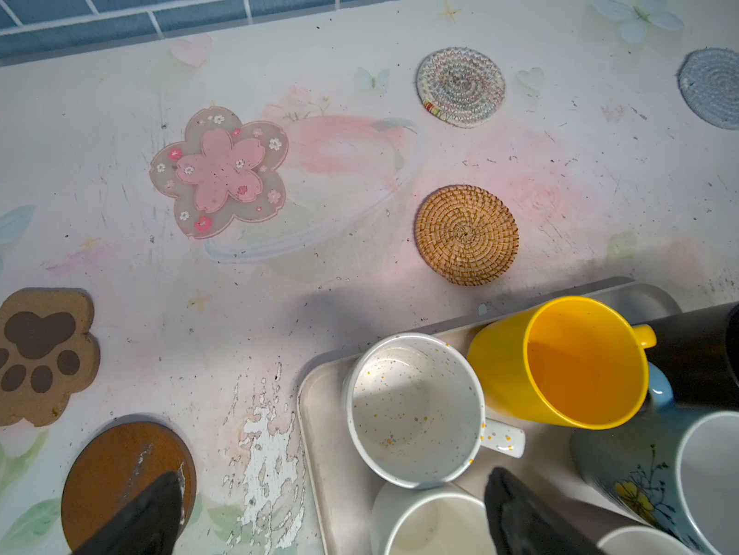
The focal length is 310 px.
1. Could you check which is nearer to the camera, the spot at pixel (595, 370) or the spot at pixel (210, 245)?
the spot at pixel (595, 370)
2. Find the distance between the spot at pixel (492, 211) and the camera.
0.355 m
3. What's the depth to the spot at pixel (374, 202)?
0.346 m
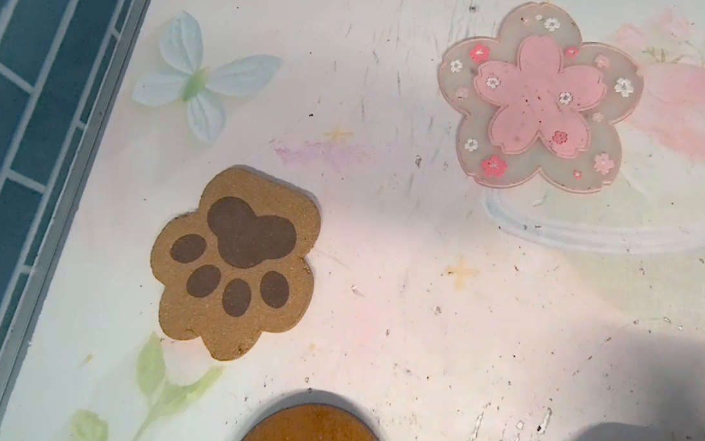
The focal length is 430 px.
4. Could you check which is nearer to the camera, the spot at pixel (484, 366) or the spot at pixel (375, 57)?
the spot at pixel (484, 366)
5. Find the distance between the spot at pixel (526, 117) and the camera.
0.312 m
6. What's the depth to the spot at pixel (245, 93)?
0.361 m
